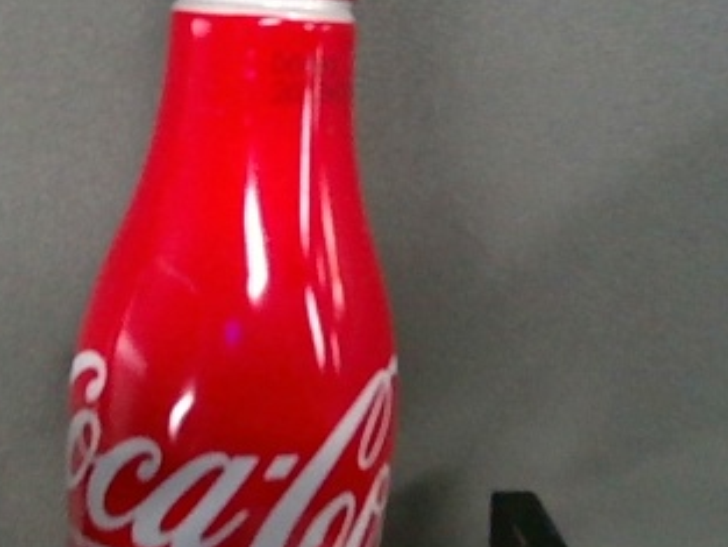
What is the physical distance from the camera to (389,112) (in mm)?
158

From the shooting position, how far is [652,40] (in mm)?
160

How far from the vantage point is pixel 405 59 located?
15.6 cm

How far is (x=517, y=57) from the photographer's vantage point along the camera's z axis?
0.158 m

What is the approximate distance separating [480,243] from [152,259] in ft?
0.215

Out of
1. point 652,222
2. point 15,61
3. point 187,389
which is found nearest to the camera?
point 187,389

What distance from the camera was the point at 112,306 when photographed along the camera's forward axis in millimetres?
128

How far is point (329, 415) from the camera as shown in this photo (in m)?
0.126

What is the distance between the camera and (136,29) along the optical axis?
0.149m

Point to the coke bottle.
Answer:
[236, 434]

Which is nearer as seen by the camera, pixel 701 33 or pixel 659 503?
pixel 701 33

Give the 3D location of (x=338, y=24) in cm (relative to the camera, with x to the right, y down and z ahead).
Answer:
(-0.4, -3.6, 12.8)

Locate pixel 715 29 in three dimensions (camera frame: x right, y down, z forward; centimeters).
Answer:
(6.1, -4.3, 16.1)

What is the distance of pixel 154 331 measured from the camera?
123 mm

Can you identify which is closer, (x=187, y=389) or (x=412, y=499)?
(x=187, y=389)

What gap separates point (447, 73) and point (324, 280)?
0.169ft

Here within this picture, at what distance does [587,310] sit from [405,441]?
0.137 ft

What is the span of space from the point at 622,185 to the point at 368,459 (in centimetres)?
7.1
